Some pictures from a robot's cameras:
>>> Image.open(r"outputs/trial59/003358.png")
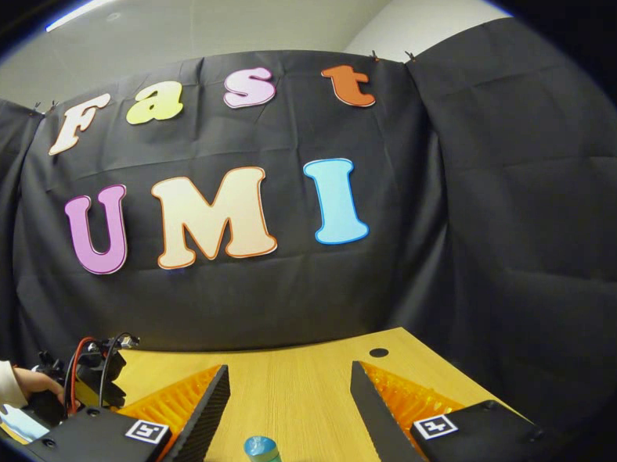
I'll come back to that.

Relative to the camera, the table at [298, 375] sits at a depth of 53.0 centimetres.
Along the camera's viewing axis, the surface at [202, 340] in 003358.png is 66.4 centimetres out.
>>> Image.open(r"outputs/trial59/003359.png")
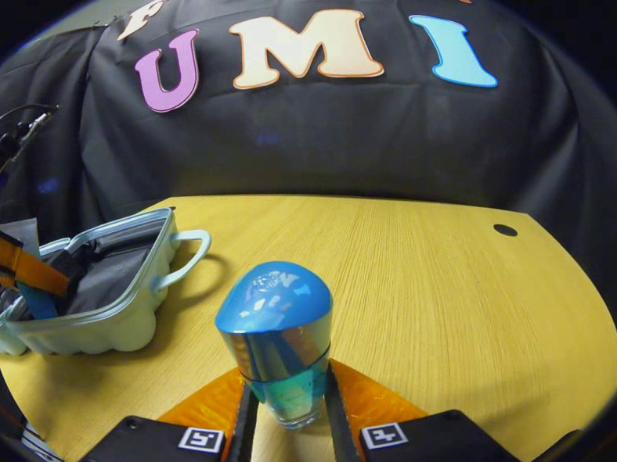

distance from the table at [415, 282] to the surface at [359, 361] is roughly 13.8 centimetres
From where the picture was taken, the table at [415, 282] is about 27.2 centimetres away.
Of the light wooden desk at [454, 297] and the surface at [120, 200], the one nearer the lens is the light wooden desk at [454, 297].
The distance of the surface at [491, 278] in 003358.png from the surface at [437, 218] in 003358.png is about 30.3 centimetres.
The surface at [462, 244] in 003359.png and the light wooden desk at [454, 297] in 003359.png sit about 15.0 centimetres from each other.
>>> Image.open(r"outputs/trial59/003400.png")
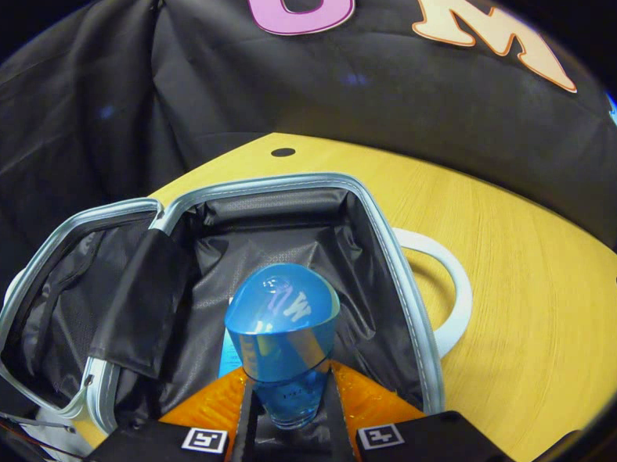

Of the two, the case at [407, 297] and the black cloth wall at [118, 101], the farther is the black cloth wall.
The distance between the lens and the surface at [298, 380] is 9.0 centimetres.
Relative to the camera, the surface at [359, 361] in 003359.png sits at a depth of 17.7 centimetres.
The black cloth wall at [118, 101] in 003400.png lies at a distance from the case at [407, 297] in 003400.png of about 87.7 centimetres.
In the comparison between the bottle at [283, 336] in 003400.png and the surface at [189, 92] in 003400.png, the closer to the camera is the bottle at [283, 336] in 003400.png.
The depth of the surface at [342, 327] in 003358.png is 72.5 centimetres.
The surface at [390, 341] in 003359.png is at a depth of 19.2 centimetres.
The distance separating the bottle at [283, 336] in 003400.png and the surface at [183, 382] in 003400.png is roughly 15.6 centimetres.
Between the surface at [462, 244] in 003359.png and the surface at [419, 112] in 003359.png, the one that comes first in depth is the surface at [462, 244] in 003359.png.
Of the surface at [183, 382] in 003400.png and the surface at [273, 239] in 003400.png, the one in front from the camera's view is the surface at [183, 382] in 003400.png.
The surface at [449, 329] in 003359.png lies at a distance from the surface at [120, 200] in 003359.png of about 114.2 centimetres.
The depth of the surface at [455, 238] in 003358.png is 80.9 centimetres.
